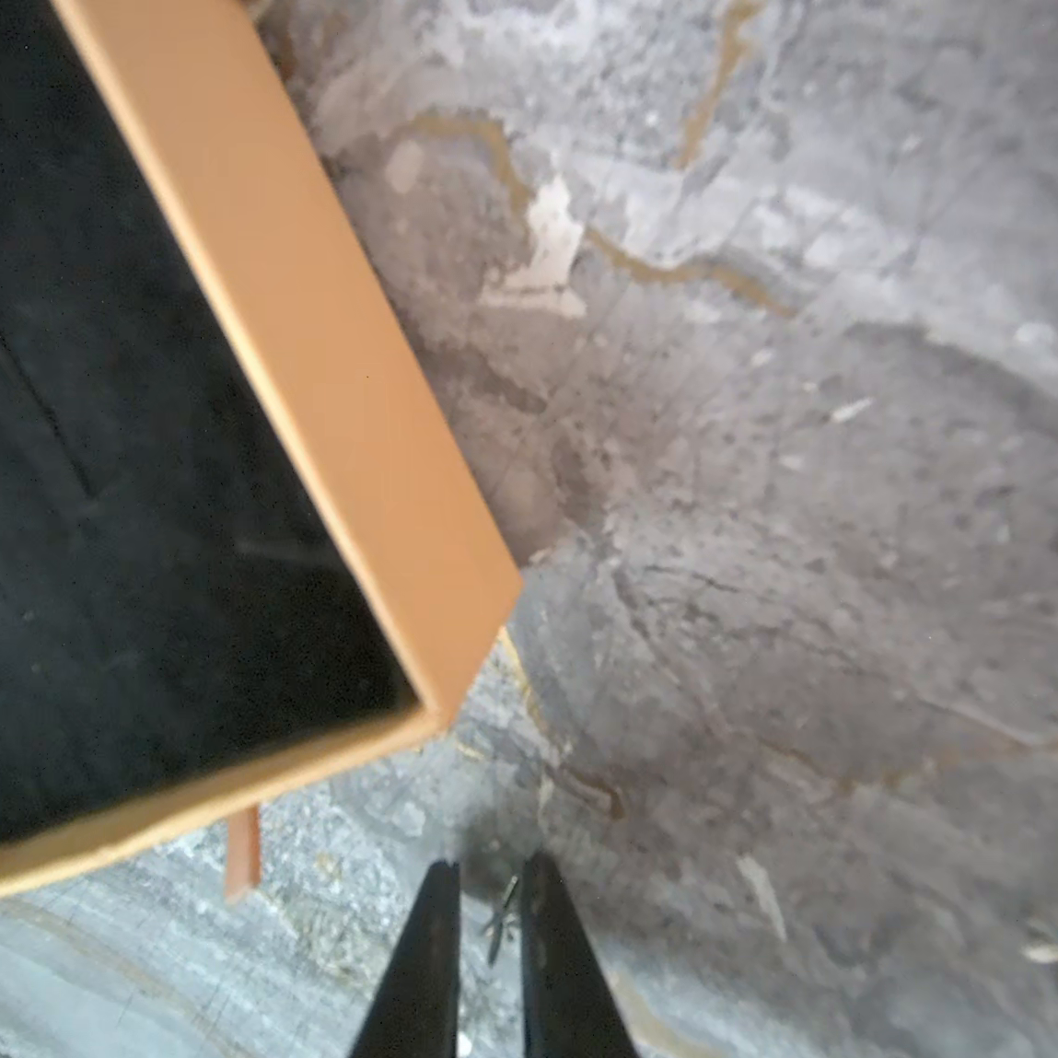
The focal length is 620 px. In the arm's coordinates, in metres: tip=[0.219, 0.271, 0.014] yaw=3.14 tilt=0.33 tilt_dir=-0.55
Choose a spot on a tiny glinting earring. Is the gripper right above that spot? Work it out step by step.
Tiny glinting earring: at (499, 918)
Going straight down, the gripper lands at: (507, 879)
Gap right in the image ≈ -0.001 m
Gap up in the image ≈ -0.008 m
Image right, in the arm's axes = (cos(yaw), sin(yaw)) = (cos(3.14), sin(3.14)) = (-1.000, 0.002)
Image up, in the arm's axes = (-sin(yaw), cos(yaw)) = (-0.002, -1.000)
Move = gap right × image right + gap up × image up = -0.001 × (-1.000, 0.002) + (-0.008) × (-0.002, -1.000) = (0.001, 0.008) m
Goal = tip + move = (0.219, 0.271) + (0.001, 0.008) = (0.220, 0.279) m
Distance to move = √(0.001² + 0.008²) = 0.008 m
Lined up (within 0.02 m)? 0.008 < 0.02, so yes
